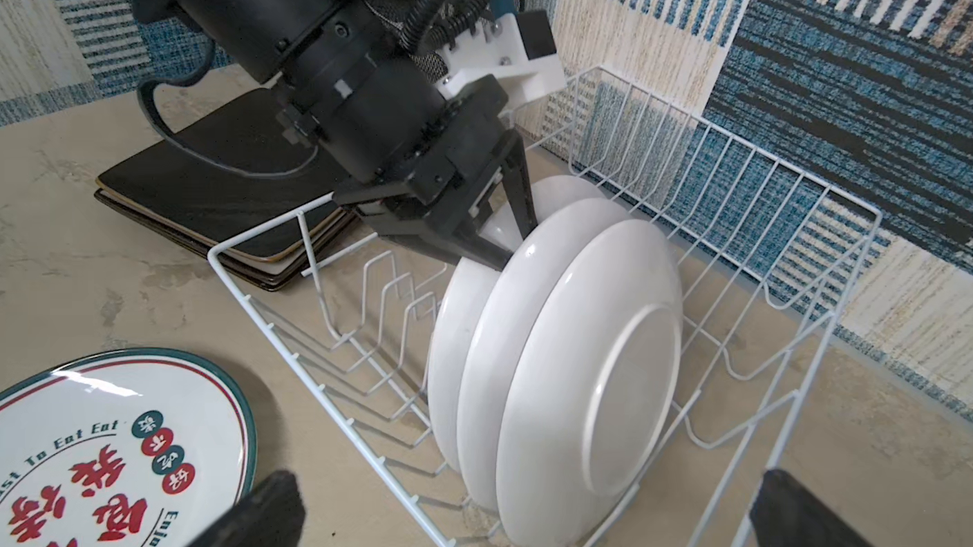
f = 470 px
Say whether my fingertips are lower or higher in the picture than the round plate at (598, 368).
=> The fingertips are lower in the picture.
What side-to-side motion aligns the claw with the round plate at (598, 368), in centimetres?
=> 3.8 centimetres to the right, roughly.
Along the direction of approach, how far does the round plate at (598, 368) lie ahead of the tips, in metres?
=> Something like 0.126 metres.
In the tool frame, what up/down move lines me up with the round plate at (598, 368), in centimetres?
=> It's 7.8 centimetres down.
